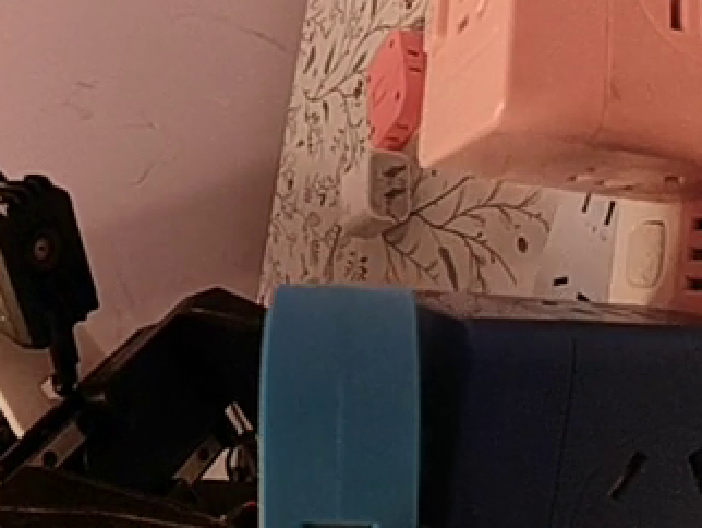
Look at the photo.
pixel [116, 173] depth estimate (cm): 73.0
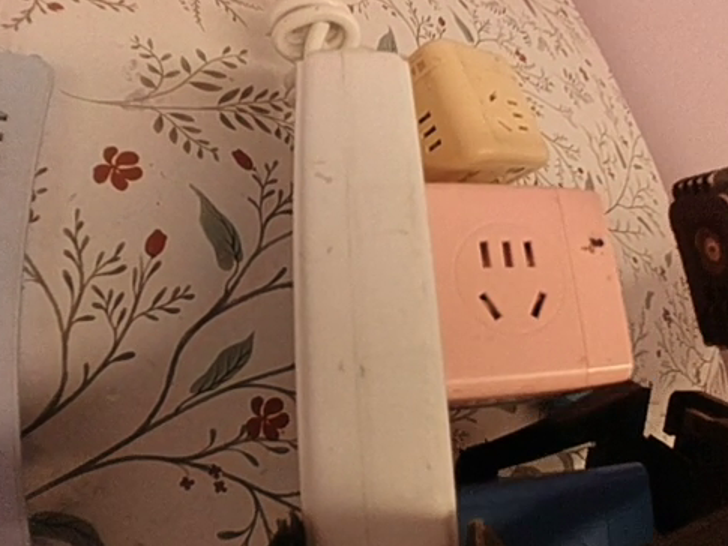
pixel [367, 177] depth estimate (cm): 11.2
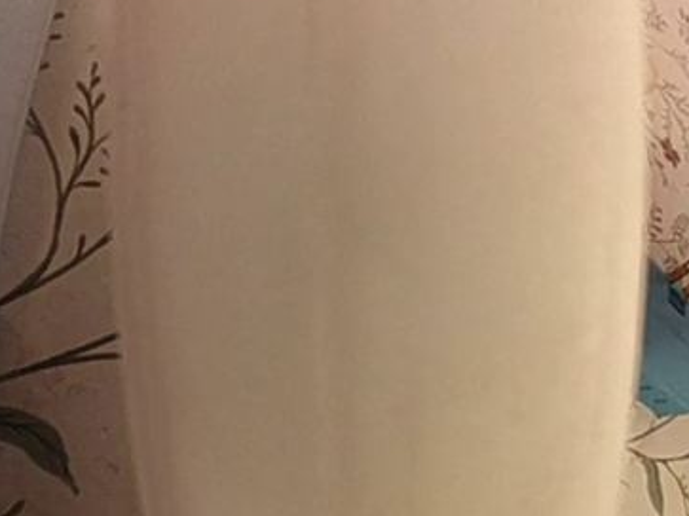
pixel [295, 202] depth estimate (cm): 4.5
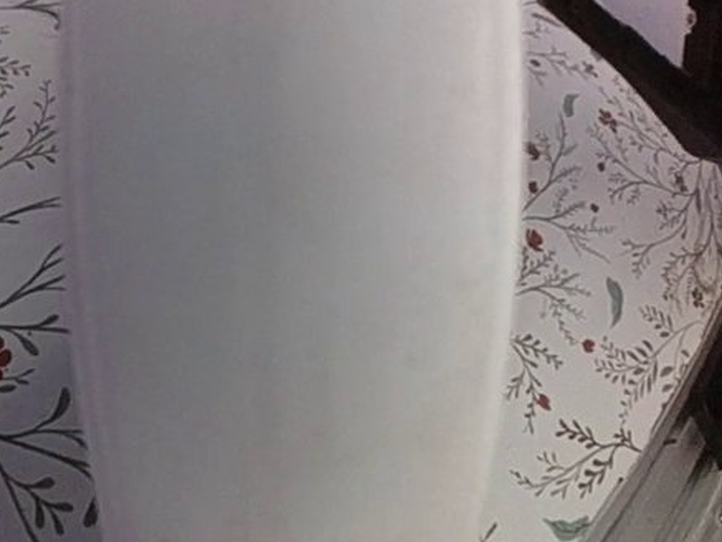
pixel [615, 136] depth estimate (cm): 34.1
